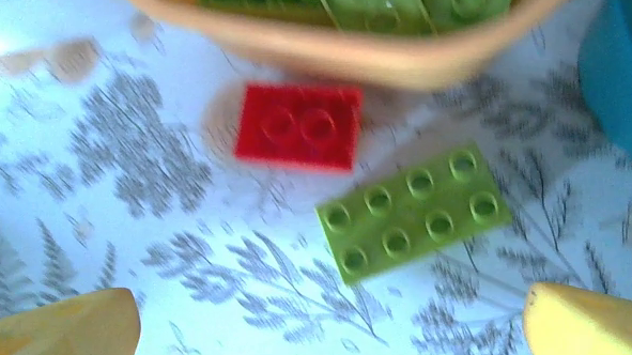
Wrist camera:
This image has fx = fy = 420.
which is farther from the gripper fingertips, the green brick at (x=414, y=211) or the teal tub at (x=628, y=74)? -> The teal tub.
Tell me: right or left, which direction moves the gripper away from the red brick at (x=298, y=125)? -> Right.
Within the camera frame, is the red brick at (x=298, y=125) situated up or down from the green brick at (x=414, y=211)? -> Up.
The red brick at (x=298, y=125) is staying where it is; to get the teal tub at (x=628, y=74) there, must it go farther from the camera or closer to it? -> Farther.
